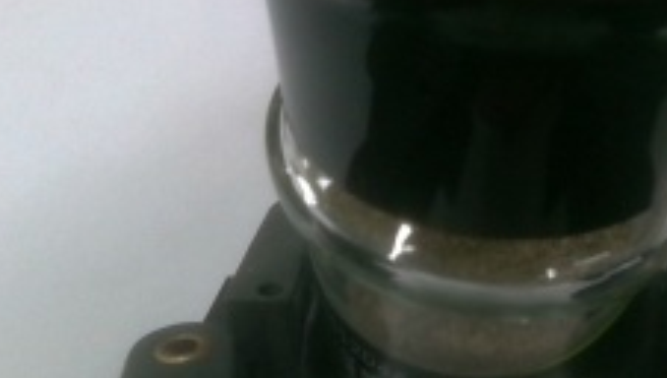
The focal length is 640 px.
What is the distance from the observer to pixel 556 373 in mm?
61

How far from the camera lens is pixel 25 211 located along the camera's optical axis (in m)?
0.166

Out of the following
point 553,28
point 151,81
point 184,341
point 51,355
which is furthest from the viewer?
point 151,81

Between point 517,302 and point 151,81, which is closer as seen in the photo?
point 517,302

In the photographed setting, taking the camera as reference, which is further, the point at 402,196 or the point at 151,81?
the point at 151,81

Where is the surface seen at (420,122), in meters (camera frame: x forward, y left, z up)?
(0.041, -0.006, 0.004)

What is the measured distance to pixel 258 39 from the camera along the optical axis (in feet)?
0.699

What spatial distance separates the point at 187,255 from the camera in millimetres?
153

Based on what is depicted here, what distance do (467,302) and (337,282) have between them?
14mm

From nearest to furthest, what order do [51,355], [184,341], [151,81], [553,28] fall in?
[553,28] → [184,341] → [51,355] → [151,81]

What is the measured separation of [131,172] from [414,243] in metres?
0.138

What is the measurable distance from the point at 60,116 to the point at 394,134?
17.0cm

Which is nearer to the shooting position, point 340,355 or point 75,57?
point 340,355

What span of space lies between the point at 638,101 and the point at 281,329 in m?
0.041

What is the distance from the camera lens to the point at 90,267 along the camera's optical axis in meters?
0.153

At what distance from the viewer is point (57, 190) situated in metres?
0.171

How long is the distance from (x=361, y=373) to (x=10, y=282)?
11.3 centimetres

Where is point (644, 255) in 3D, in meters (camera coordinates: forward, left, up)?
(0.050, -0.026, -0.005)

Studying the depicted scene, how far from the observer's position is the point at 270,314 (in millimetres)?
66

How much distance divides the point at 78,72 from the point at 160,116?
0.037m

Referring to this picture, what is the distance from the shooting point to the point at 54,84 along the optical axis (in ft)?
0.662

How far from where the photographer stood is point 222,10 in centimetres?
22.7

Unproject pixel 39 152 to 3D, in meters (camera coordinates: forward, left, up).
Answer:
(0.181, 0.079, 0.010)
